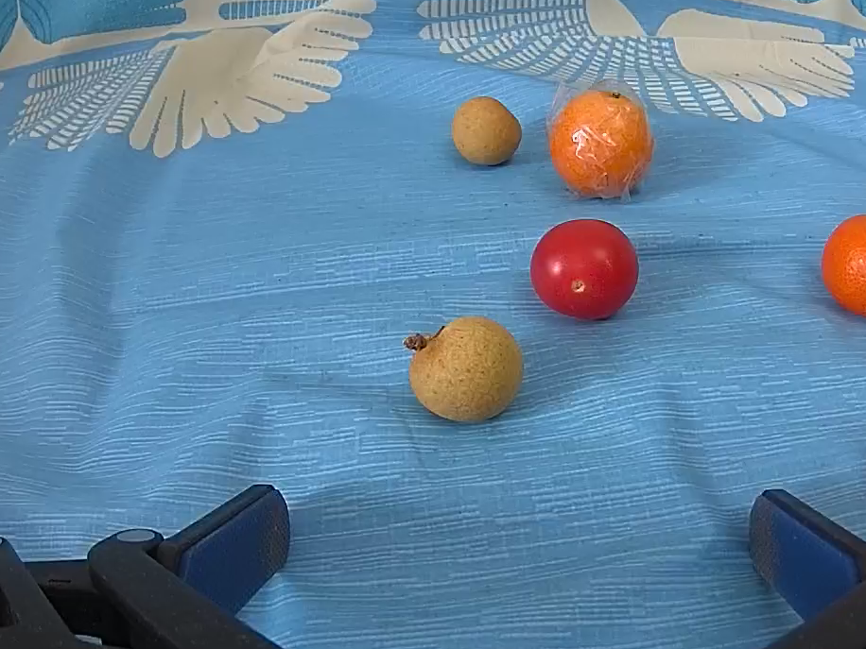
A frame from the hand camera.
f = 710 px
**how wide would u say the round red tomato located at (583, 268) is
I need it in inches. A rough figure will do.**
1 inch

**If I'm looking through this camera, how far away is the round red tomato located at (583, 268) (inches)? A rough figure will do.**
8 inches

